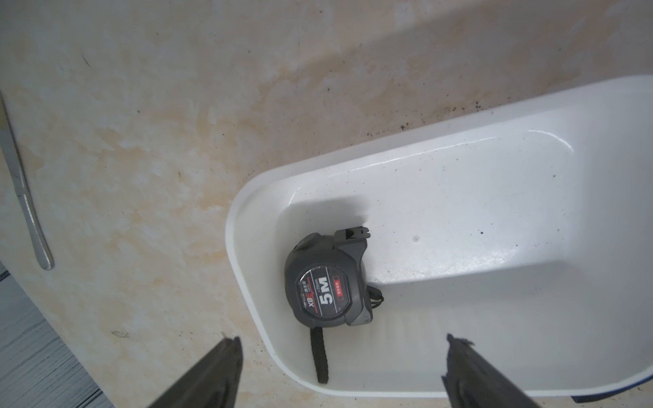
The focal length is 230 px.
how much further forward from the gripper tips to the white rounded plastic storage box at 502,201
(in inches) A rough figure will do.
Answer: 4 in
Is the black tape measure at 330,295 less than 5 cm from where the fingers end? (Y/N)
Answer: N
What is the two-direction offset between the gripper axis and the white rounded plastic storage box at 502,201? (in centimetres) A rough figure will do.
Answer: 12 cm to the right, 2 cm up
